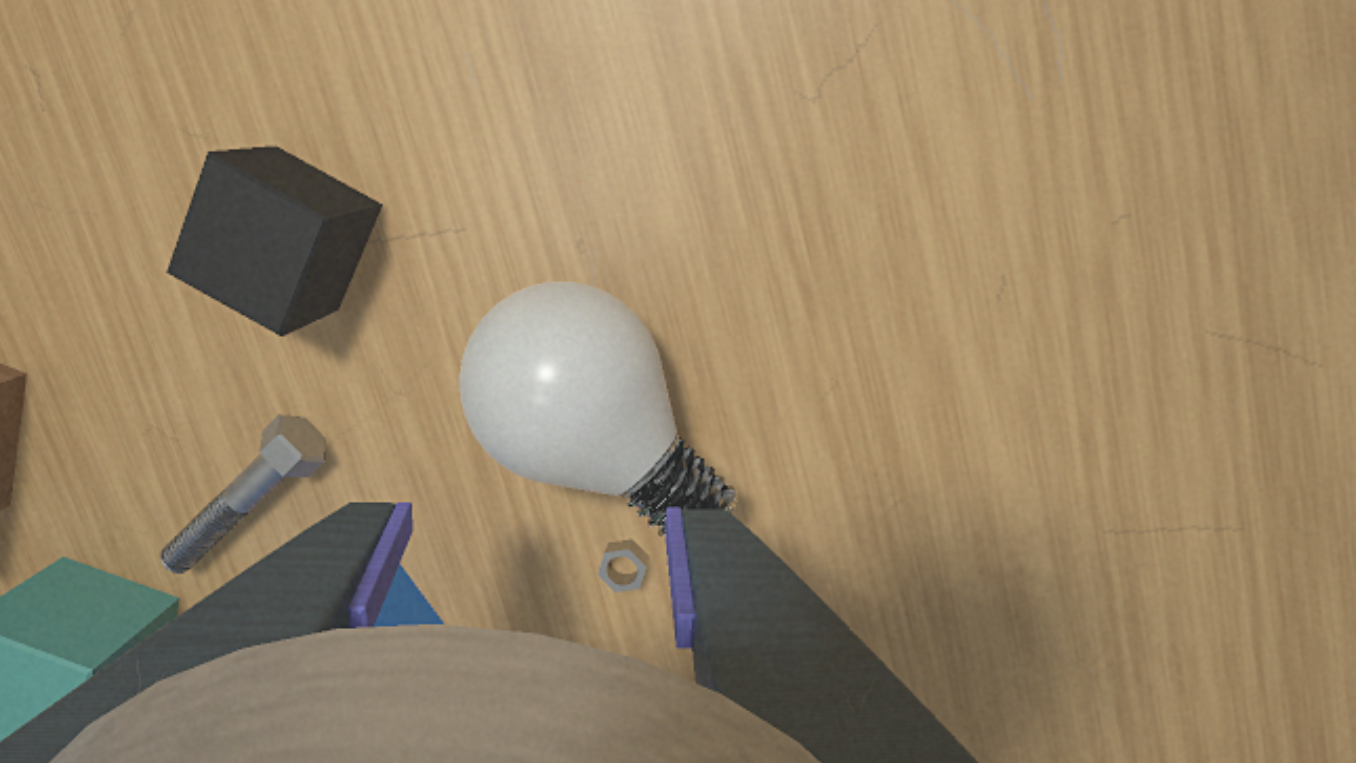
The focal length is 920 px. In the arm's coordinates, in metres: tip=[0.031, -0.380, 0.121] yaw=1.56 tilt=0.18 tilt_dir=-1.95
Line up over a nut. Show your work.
Nut: at (623, 579)
Spot straight below the gripper: (574, 456)
Offset right in the image: about 0.004 m
Offset up in the image: about -0.042 m
Image right, in the arm's axes = (cos(yaw), sin(yaw)) = (cos(1.56), sin(1.56)) = (0.011, 1.000)
Image up, in the arm's axes = (-sin(yaw), cos(yaw)) = (-1.000, 0.011)
Move = offset right * image right + offset up * image up = 0.004 * (0.011, 1.000) + (-0.042) * (-1.000, 0.011) = (0.042, 0.004) m
New position = tip + move = (0.031, -0.380) + (0.042, 0.004) = (0.073, -0.376) m
Distance to move = sqrt(0.042^2 + 0.004^2) = 0.042 m
Lined up before moving (within 0.02 m)? 0.042 >= 0.02, so no
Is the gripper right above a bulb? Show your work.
Bulb: at (581, 402)
Spot straight below the gripper: (574, 456)
Offset right in the image: about 0.002 m
Offset up in the image: about 0.010 m
Image right, in the arm's axes = (cos(yaw), sin(yaw)) = (cos(1.56), sin(1.56)) = (0.011, 1.000)
Image up, in the arm's axes = (-sin(yaw), cos(yaw)) = (-1.000, 0.011)
Move = offset right * image right + offset up * image up = 0.002 * (0.011, 1.000) + 0.010 * (-1.000, 0.011) = (-0.010, 0.002) m
New position = tip + move = (0.031, -0.380) + (-0.010, 0.002) = (0.021, -0.378) m
Distance to move = sqrt((-0.010)^2 + 0.002^2) = 0.010 m
Lined up (within 0.02 m)? 0.010 < 0.02, so yes
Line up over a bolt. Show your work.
Bolt: at (278, 459)
Spot straight below the gripper: (574, 456)
Offset right in the image: about -0.070 m
Offset up in the image: about -0.016 m
Image right, in the arm's axes = (cos(yaw), sin(yaw)) = (cos(1.56), sin(1.56)) = (0.011, 1.000)
Image up, in the arm's axes = (-sin(yaw), cos(yaw)) = (-1.000, 0.011)
Move = offset right * image right + offset up * image up = -0.070 * (0.011, 1.000) + (-0.016) * (-1.000, 0.011) = (0.015, -0.070) m
New position = tip + move = (0.031, -0.380) + (0.015, -0.070) = (0.046, -0.450) m
Distance to move = sqrt(0.015^2 + (-0.070)^2) = 0.072 m
Lined up before moving (within 0.02 m)? 0.072 >= 0.02, so no
